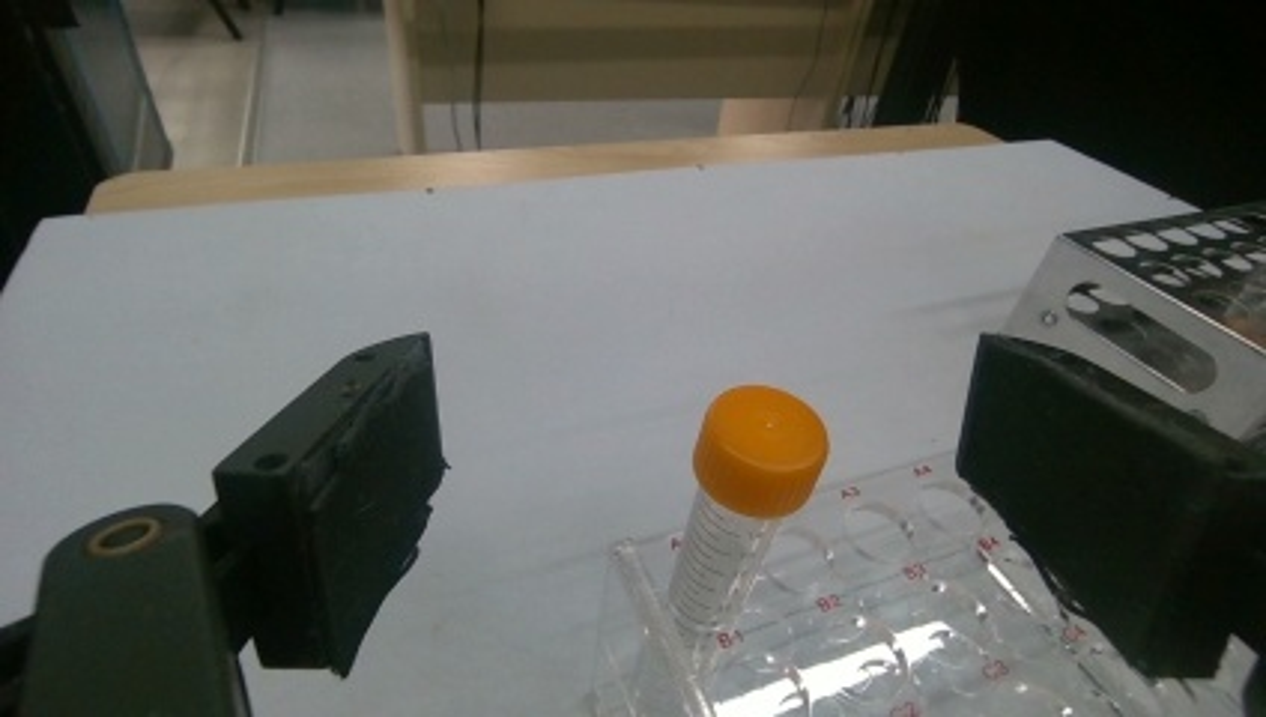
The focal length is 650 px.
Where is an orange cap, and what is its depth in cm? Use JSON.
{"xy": [762, 446], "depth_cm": 10.2}
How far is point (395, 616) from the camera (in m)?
0.196
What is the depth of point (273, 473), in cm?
6.1
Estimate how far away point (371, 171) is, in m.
0.463
